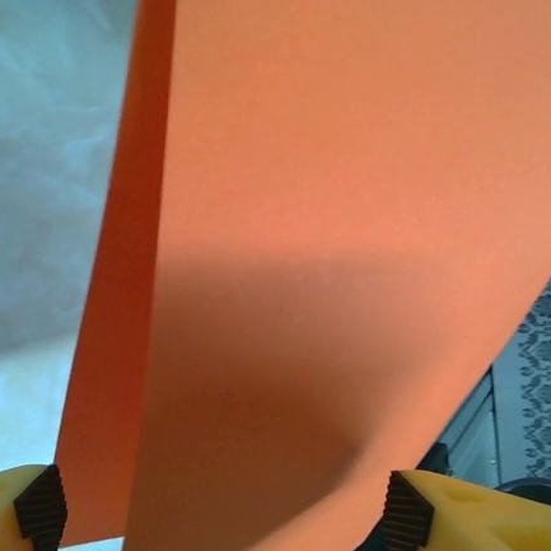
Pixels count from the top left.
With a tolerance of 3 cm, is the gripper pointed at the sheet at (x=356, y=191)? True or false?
false
